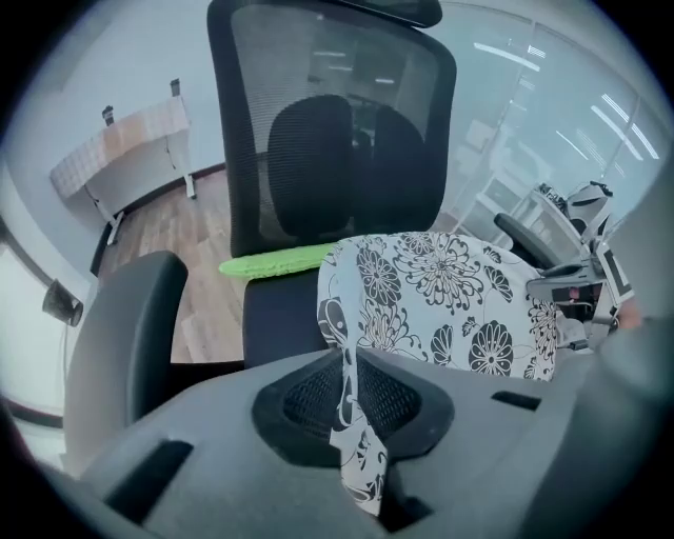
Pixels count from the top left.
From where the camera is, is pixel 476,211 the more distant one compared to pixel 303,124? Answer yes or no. yes
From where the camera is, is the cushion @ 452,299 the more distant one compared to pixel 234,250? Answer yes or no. no
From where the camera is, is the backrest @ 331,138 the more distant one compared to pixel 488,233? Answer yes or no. no
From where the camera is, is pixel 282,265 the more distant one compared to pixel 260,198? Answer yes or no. yes
